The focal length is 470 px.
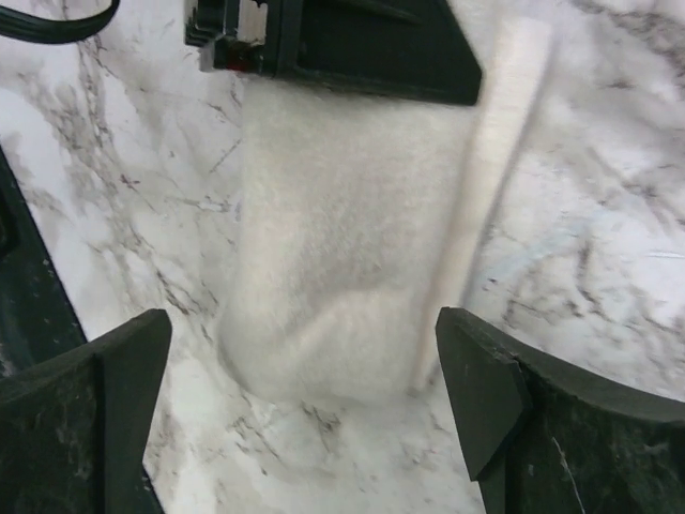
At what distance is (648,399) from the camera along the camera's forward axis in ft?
0.253

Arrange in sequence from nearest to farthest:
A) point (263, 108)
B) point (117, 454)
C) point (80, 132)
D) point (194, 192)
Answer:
point (117, 454) → point (263, 108) → point (194, 192) → point (80, 132)

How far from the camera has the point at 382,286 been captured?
171 mm

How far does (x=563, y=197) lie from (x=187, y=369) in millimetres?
194

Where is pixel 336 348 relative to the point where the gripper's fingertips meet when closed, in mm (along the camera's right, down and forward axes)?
(10, 14, 22)

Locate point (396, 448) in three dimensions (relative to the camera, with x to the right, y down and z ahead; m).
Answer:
(0.023, 0.083, 0.201)

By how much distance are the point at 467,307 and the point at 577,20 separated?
11.8cm

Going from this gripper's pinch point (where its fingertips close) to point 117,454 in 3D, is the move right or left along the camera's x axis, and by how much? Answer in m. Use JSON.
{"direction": "left", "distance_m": 0.041}

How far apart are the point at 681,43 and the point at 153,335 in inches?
8.02

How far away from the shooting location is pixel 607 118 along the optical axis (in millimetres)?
176

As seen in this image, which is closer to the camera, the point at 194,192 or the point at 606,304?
the point at 606,304

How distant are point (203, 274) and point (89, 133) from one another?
0.118 meters

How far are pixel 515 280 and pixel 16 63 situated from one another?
0.329 metres

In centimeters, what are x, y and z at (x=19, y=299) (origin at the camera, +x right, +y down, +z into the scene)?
(-20.7, 2.7, 28.7)

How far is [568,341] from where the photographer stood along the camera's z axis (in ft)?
0.586

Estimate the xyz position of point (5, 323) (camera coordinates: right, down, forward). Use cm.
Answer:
(-21.7, 4.3, 28.8)

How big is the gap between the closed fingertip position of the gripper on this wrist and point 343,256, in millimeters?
28

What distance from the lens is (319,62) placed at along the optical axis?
139 mm

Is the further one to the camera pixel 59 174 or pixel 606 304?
pixel 59 174

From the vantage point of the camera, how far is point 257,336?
165 millimetres

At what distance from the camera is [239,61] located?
13.4 centimetres

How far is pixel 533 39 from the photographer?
18.3 centimetres

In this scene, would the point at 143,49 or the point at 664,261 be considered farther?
the point at 143,49

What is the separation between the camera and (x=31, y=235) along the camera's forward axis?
0.287 meters

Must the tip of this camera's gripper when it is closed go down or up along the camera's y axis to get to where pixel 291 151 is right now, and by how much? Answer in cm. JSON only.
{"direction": "up", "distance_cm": 5.4}

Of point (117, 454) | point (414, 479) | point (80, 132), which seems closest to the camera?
point (117, 454)
